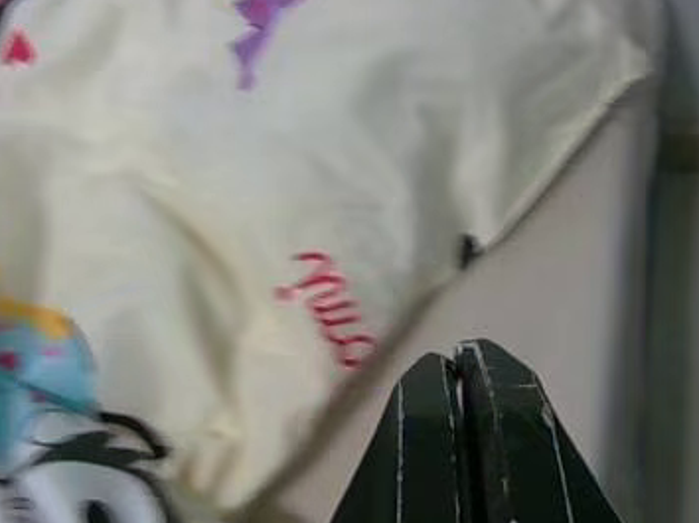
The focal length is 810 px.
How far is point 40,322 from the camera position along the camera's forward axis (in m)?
0.434

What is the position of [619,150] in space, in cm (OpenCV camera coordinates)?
(16.4, -6.7, 48.8)

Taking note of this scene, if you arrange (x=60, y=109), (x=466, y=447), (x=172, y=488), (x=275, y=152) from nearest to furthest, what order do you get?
(x=466, y=447) < (x=172, y=488) < (x=275, y=152) < (x=60, y=109)

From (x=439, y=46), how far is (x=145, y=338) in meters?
0.221

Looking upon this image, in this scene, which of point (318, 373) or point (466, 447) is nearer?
point (466, 447)

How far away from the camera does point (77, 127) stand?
0.506 m

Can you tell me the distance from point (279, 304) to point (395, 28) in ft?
0.539

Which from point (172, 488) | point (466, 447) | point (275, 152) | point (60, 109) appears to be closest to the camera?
point (466, 447)

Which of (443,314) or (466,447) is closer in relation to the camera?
(466,447)

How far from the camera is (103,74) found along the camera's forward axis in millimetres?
515

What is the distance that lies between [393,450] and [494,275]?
0.388 metres

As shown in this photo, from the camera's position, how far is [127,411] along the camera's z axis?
413 mm

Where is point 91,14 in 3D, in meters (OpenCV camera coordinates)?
(-0.161, -0.154, 0.528)

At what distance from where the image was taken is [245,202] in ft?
1.447

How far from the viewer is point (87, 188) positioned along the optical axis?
18.96 inches

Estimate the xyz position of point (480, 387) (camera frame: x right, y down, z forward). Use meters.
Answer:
(0.014, 0.014, 0.088)

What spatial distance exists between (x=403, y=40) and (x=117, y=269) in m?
0.198

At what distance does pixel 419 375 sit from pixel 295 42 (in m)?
0.396

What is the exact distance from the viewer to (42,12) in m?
0.537

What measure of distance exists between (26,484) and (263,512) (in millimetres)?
123

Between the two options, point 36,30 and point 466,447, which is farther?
point 36,30

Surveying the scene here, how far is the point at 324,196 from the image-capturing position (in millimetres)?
430

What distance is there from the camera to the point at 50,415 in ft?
1.265
